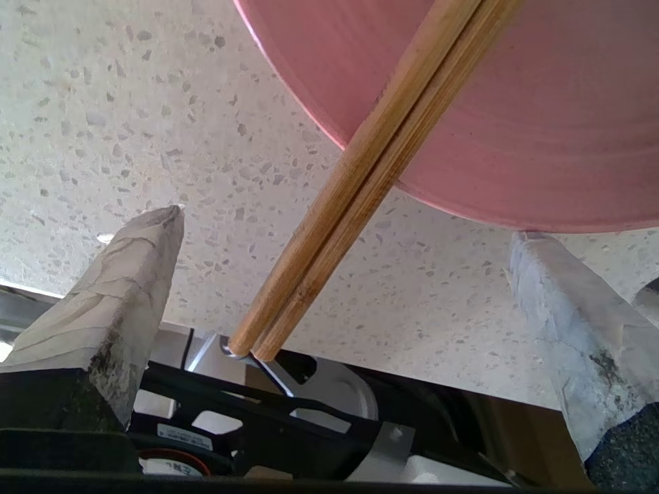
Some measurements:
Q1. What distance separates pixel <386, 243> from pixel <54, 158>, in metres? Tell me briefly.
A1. 0.117 metres

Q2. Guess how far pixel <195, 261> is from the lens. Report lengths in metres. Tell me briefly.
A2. Roughly 0.171 metres from the viewpoint.

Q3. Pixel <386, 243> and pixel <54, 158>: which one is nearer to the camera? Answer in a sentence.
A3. Pixel <54, 158> is nearer the lens.

